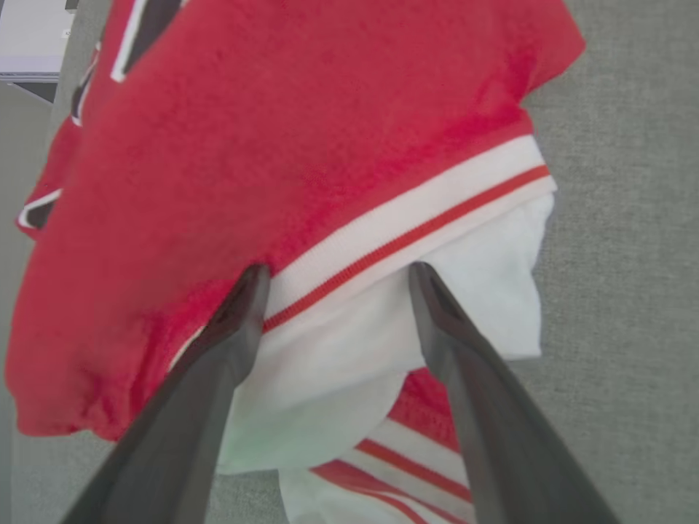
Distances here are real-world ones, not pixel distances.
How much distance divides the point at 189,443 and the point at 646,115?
0.172m

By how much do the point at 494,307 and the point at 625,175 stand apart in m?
0.073

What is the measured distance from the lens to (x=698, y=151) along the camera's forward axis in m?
0.126

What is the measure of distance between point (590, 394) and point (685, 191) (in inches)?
3.05

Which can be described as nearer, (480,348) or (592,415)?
(480,348)

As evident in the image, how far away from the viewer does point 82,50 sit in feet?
0.557

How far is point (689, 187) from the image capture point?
0.125 meters

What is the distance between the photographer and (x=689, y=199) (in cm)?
12.5

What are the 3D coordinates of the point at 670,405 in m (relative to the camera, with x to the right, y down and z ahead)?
(0.107, 0.048, 0.123)

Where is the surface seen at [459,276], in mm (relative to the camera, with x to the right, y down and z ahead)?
(31, 4, 105)

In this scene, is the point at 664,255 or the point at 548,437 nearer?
the point at 548,437

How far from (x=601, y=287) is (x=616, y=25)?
9.9 centimetres

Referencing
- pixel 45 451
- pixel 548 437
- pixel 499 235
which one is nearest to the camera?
pixel 548 437

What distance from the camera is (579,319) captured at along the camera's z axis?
12.7 centimetres

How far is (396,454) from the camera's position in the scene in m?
0.116

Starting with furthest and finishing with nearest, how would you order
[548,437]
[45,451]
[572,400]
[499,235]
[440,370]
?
[45,451]
[572,400]
[499,235]
[440,370]
[548,437]

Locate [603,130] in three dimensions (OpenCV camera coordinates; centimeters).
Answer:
(9.1, -4.7, 13.0)

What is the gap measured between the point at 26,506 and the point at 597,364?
268 millimetres

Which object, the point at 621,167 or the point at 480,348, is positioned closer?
the point at 480,348

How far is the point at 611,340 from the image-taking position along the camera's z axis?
4.94 inches

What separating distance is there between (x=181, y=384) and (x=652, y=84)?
0.178 metres

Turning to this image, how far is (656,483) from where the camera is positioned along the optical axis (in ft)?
0.401

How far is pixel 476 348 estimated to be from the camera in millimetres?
77
